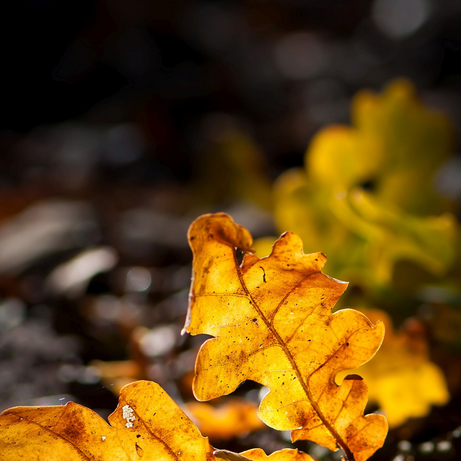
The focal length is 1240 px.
- How far does the central leaf midrib at column 291, row 359 lie from the point of view of this shot in mm? Use a full sentence.
- Along the camera's viewing axis, the central leaf midrib at column 291, row 359 is 313 mm out.
- Could you estimate how far the point at column 389, row 296 is from the camera in mm? Use a full sentence.
- The point at column 389, row 296 lies at roughly 424 mm from the camera.
- Has the point at column 333, row 379 got more than 200 mm of space between it and the camera?
- Yes
- I want to know how far the point at column 383, row 145 is from the camera. In mm, please. Use a full sentence.
- Looking through the camera, the point at column 383, row 145 is about 444 mm away.
